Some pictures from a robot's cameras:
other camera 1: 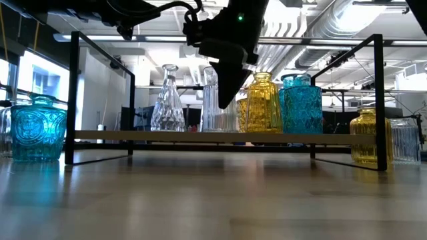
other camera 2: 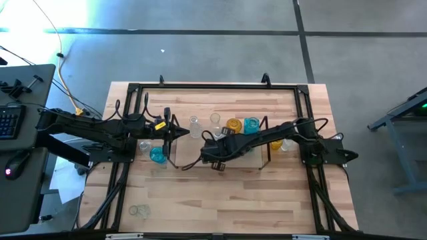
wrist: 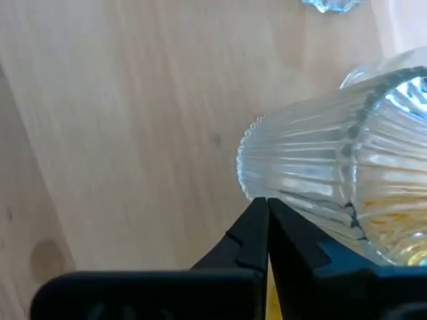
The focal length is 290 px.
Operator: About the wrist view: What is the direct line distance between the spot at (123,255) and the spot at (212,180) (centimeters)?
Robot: Around 5.5 centimeters
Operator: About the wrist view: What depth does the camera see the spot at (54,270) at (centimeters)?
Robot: Around 17.6 centimeters
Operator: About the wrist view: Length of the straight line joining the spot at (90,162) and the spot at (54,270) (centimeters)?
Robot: Around 8.2 centimeters
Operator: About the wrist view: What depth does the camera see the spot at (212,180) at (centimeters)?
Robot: Around 15.0 centimeters
